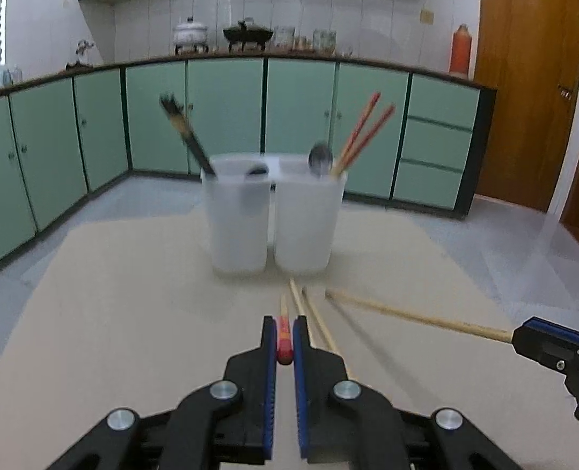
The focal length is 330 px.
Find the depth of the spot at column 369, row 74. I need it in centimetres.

Roughly 146.4 centimetres from the viewpoint.

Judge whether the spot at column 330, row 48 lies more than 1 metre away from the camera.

yes

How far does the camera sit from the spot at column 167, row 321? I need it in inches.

Approximately 12.2 inches.

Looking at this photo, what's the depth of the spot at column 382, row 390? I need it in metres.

It's roughly 0.253 metres from the lens.

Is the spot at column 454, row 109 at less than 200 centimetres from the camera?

yes

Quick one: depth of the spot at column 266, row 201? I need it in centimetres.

Looks like 34.2 centimetres.

